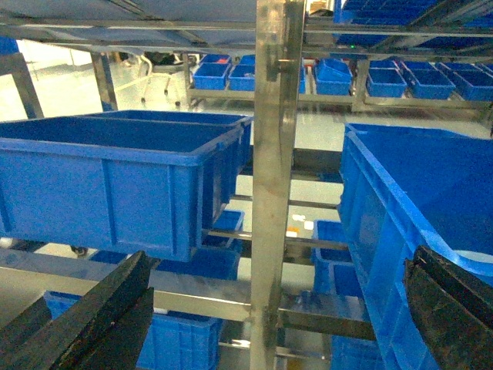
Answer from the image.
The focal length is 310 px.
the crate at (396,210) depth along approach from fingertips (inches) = 8
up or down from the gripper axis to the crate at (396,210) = down
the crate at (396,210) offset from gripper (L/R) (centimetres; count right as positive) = +14
